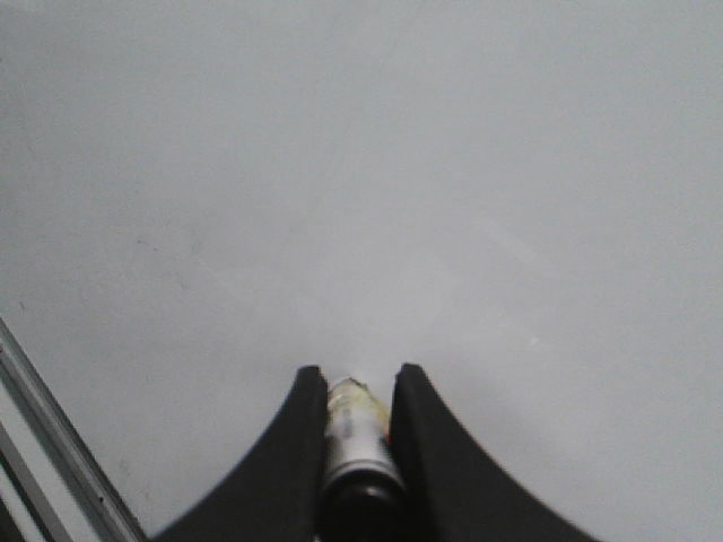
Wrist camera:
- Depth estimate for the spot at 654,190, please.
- 0.149 metres
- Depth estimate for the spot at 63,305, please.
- 0.303 metres
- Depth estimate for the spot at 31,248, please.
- 0.316 metres
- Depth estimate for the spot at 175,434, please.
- 0.263 metres
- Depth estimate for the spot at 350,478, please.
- 0.081 metres
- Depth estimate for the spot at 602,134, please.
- 0.155 metres
